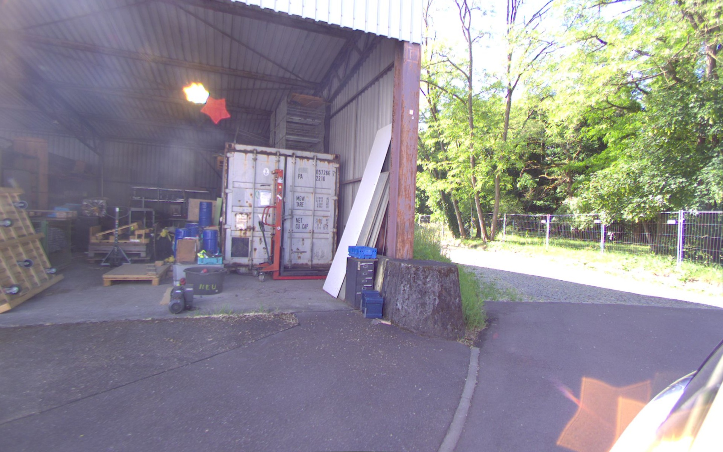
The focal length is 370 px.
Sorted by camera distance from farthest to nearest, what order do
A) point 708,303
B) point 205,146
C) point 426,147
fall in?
point 426,147
point 205,146
point 708,303

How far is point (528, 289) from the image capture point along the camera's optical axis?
27.4 ft

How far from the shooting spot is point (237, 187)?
763 centimetres

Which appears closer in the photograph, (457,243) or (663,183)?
(663,183)

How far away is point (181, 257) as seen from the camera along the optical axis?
6449mm

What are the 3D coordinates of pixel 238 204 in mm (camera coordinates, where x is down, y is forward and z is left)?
(-333, 7678, 2419)

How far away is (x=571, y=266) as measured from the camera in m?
13.5

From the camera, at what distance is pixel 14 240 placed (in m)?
5.08

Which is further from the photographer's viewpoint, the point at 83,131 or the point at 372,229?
the point at 83,131

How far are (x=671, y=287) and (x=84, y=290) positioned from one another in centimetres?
1245

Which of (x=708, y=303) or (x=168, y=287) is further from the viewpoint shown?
(x=708, y=303)

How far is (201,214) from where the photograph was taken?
28.0ft

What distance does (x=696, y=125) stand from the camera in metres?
13.3

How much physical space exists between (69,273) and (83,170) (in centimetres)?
894

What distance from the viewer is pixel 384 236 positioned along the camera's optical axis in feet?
20.6

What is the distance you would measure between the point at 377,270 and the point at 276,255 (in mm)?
2494

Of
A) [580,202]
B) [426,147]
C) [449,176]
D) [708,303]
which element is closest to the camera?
[708,303]

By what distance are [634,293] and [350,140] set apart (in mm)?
7001

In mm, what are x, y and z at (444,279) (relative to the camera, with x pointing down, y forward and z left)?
(1076, 7202, -1693)

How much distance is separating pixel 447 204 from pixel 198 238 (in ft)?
71.6

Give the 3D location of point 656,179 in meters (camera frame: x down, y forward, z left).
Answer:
(-1.32, 12.16, -9.74)

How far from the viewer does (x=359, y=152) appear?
8.04 meters

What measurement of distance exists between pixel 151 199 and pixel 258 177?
11.6 meters
